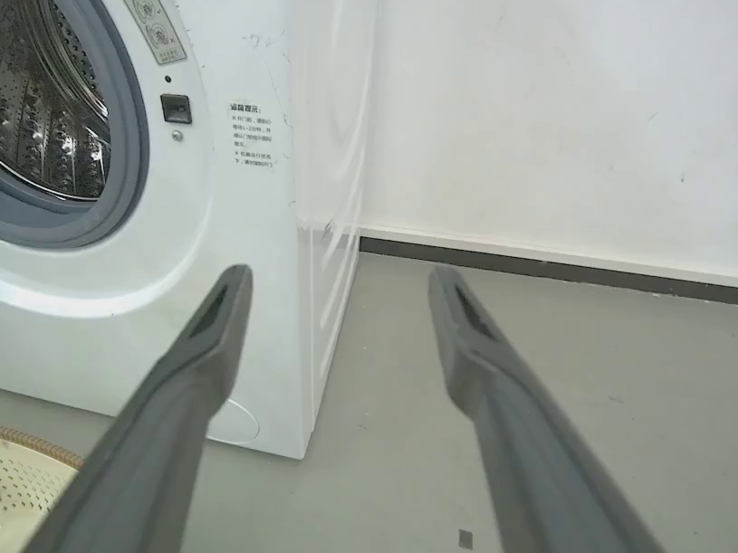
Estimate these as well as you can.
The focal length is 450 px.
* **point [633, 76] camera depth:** 716 mm.
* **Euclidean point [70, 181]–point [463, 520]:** 713 mm.
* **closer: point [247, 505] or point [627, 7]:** Point [247, 505].
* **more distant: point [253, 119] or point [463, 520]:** Point [463, 520].
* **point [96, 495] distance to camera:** 58 mm.
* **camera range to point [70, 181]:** 611 mm.
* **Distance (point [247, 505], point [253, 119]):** 491 mm.
